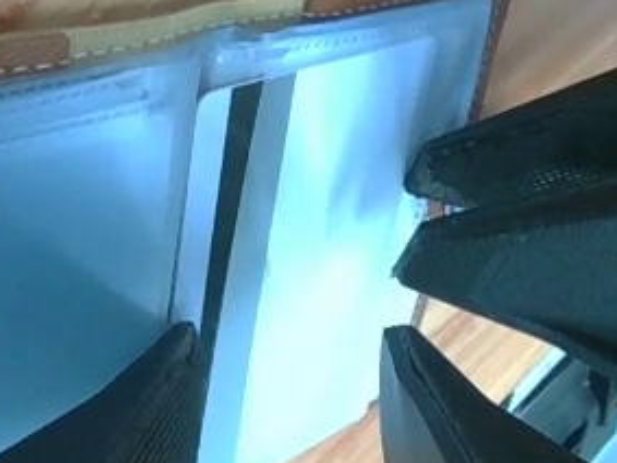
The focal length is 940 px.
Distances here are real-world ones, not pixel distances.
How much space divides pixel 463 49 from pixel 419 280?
1.90 inches

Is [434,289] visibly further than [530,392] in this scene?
No

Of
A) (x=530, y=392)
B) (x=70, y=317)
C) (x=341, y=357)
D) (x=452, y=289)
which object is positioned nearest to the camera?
(x=70, y=317)

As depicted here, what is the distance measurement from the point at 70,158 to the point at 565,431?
286 mm

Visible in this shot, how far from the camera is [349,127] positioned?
164 millimetres

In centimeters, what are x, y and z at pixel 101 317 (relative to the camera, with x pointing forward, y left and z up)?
(13.8, 3.1, -1.3)

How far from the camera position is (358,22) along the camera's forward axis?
153mm

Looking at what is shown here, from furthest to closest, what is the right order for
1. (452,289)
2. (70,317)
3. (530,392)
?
1. (530,392)
2. (452,289)
3. (70,317)

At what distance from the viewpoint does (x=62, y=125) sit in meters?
0.119

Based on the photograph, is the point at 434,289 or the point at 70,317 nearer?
the point at 70,317

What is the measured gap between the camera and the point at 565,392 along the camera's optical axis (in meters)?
0.347

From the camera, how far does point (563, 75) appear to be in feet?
0.737

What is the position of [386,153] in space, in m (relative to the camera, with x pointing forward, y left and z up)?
(0.176, -0.014, 0.014)

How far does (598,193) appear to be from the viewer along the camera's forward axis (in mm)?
146

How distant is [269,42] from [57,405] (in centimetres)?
6.2

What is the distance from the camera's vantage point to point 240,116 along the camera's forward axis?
0.143m

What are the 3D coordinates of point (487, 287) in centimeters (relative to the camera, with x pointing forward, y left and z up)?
(15.8, -3.0, -0.9)

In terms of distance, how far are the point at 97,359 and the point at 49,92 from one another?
0.044 meters

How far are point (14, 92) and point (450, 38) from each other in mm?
89

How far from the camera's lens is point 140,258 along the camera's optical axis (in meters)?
0.140

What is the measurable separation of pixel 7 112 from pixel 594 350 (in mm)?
105

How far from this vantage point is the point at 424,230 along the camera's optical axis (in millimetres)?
157

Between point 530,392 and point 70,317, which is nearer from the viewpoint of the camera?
point 70,317
